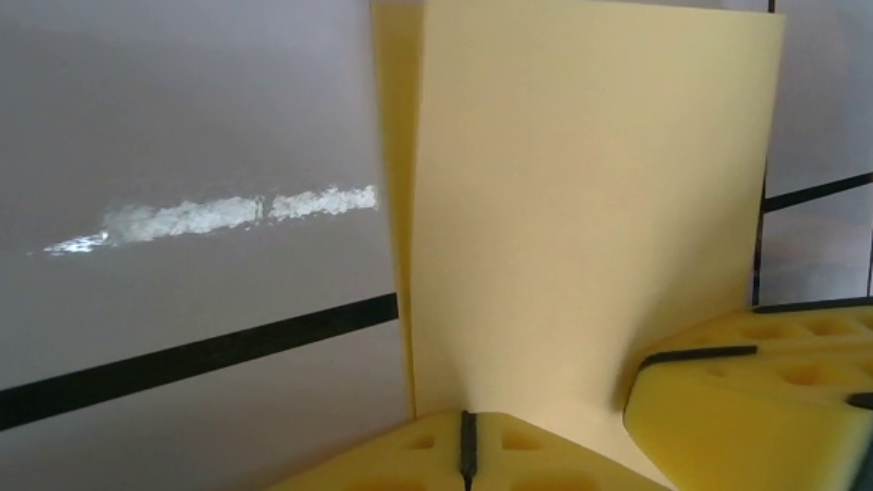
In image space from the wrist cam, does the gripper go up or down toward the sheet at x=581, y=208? Up.
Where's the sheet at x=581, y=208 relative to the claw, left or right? Right.
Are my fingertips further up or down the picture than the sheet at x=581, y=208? Down.
